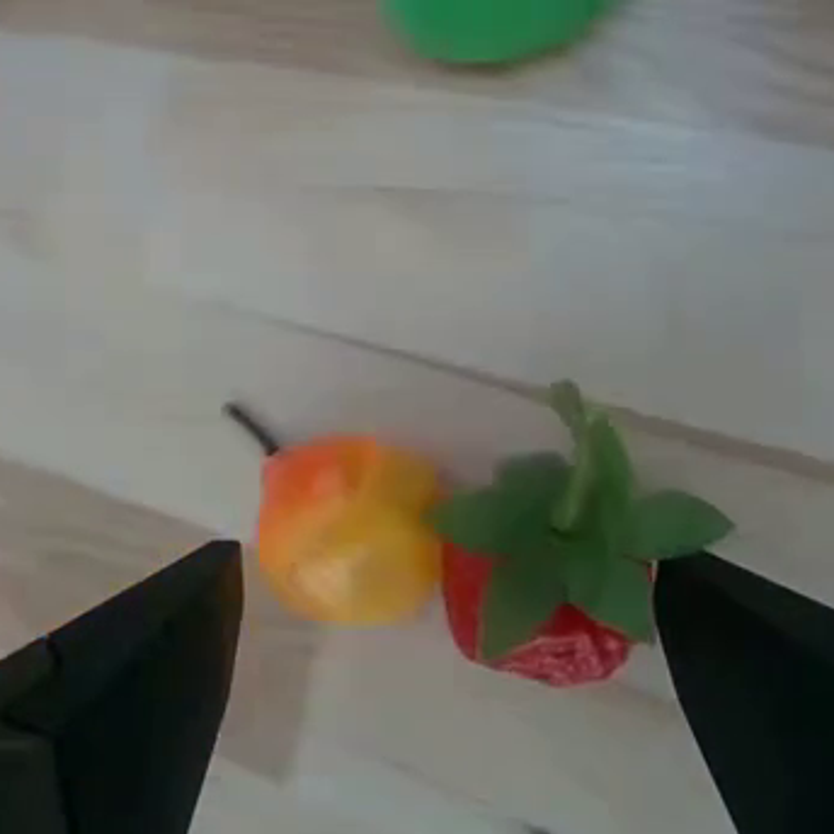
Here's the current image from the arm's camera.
Which arrow key, right or left, moves a cursor on this image from the red strawberry near (553, 595) toward the small orange-yellow fruit near (347, 527)?
Left

Suppose the robot is aiming for the red strawberry near (553, 595) but is positioned above the small orange-yellow fruit near (347, 527) by mistake. To fix this, should it move right or left?
Right

